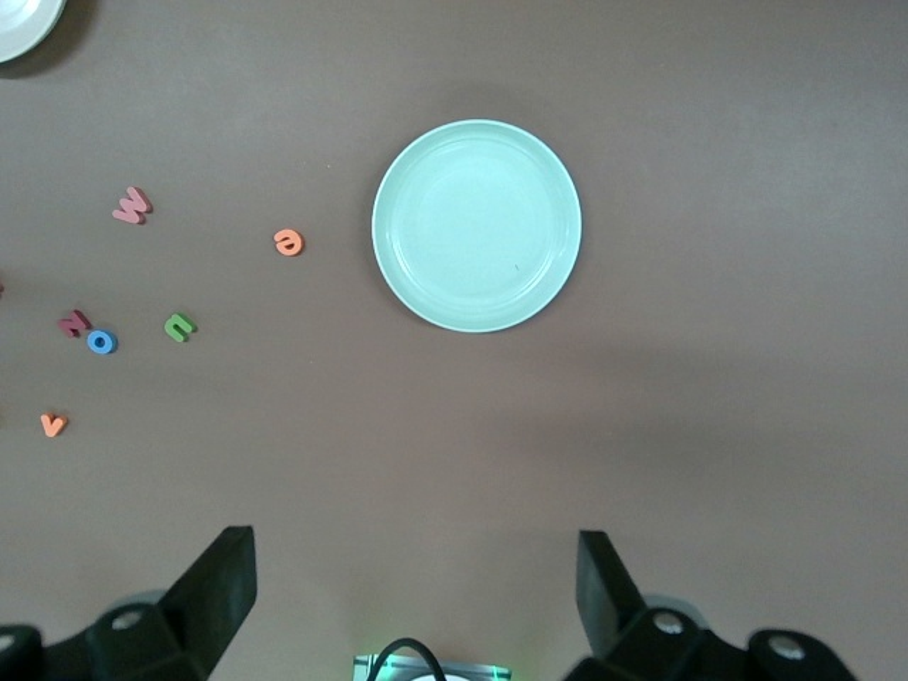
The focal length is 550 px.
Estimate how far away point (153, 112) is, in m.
0.513
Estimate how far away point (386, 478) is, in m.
0.612
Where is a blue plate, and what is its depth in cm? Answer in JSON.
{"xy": [477, 205], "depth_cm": 53.2}
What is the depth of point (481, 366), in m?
0.580
